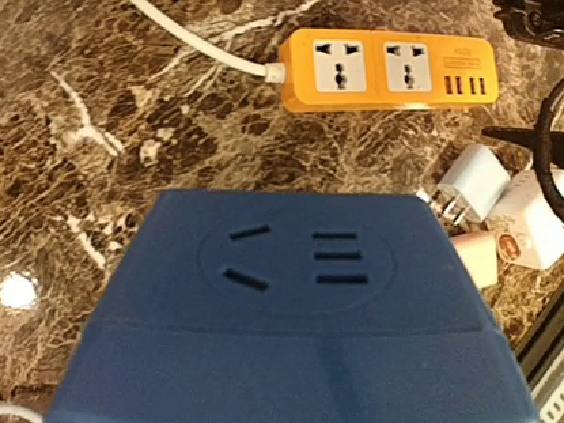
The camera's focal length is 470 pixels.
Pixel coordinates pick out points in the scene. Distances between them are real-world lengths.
**Find the distance between the spot at (10,182) and the spot at (291,271).**
Estimated: 10.3 inches.

**Give me the range from the camera to the spot at (38,308).**
About 10.7 inches.

**please estimate depth for the spot at (245,127)**
I'd estimate 11.7 inches.

**Is the spot at (10,182) more in the foreground than the spot at (424,125)? Return a boolean.**
True

**Taking depth into account, what's the distance between the spot at (396,276) and the spot at (424,125)?**
Estimated: 11.3 inches.

**Guess how far the spot at (242,53) is from the lens.**
The spot at (242,53) sits about 11.6 inches away.

**Could you estimate how far the spot at (291,271) is from the camera?**
About 2.7 inches.

